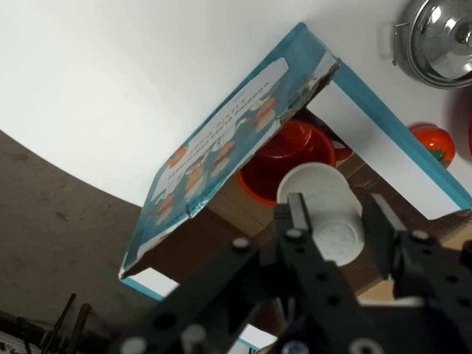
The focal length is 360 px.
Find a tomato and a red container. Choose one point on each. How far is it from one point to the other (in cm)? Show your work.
Tomato: at (434, 136), depth: about 37.5 cm
Red container: at (300, 145), depth: about 40.1 cm
Gap in the image plane: about 13.7 cm
Depth gap = 40.1 - 37.5 = 2.6 cm
Distance = sqrt(gap in the image plane^2 + depth gap^2) = sqrt(13.7^2 + 2.6^2) = 13.9 cm
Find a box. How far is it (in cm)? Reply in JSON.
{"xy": [193, 186], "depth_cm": 29.0}
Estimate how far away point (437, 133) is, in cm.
37.5
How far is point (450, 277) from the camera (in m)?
0.10
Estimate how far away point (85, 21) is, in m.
0.33
